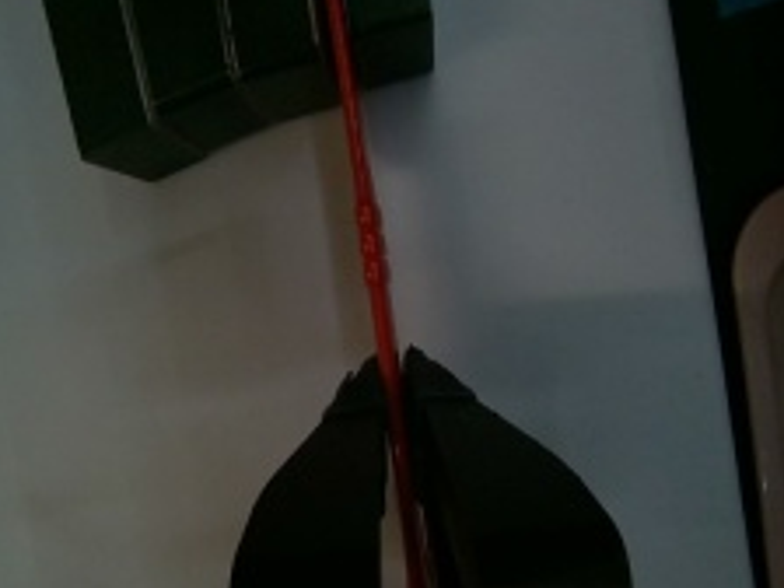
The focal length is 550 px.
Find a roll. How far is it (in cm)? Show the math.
Position in the image: (187, 33)
Endpoints: (138, 40), (223, 17)
Span in the image = sqrt((223 - 138)**2 + (40 - 17)**2) = 88 px
Physical span ~ 2.1 cm
Distance from the camera = focal length * physical span / span in the image = 550 * 2.1 / 88 = 13.1 cm
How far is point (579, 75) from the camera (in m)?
0.16
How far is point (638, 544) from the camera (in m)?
0.17
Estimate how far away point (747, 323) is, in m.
0.15
